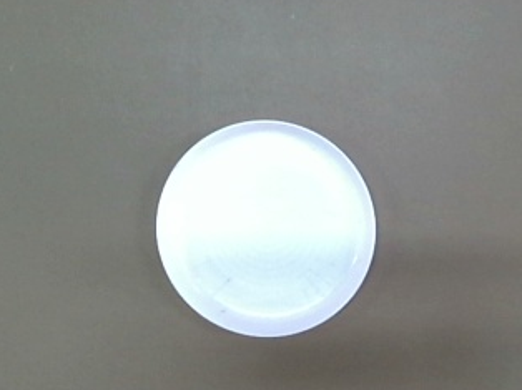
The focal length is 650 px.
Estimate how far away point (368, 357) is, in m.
0.58
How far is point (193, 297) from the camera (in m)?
0.56
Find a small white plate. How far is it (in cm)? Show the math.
Pixel: (263, 219)
Edge pixels: (157, 229), (374, 229)
Apparent size = 374 − 157 = 217 px
True size ≈ 18.4 cm
Depth = focal length × true size / apparent size = 650 × 18.4 / 217 = 55.1 cm
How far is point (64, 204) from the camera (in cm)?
55.4
